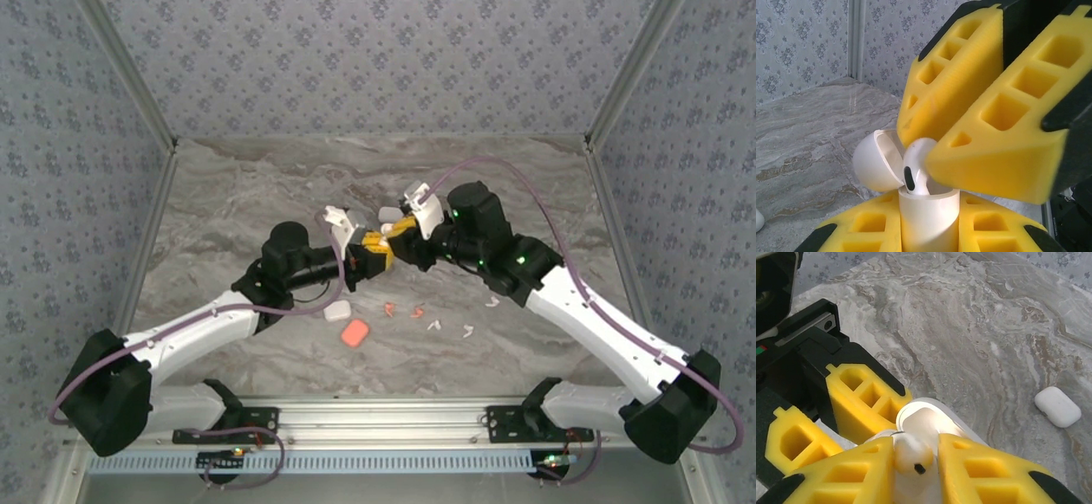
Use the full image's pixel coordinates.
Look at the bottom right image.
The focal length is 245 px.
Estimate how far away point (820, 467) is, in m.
0.069
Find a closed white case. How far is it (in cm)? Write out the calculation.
Position in the image: (1057, 406)
Edges: (1047, 417), (1068, 396)
Apparent size = sqrt((1068 - 1047)**2 + (417 - 396)**2) = 30 px
Physical size ~ 4.3 cm
Depth = focal length * physical size / apparent size = 245 * 4.3 / 30 = 35.1 cm
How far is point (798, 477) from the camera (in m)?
0.063
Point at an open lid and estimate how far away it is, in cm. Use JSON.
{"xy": [931, 413], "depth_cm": 9.5}
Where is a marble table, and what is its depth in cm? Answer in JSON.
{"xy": [975, 310], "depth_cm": 51.3}
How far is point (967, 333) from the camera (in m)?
0.480
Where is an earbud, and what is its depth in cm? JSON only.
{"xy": [915, 453], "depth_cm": 8.4}
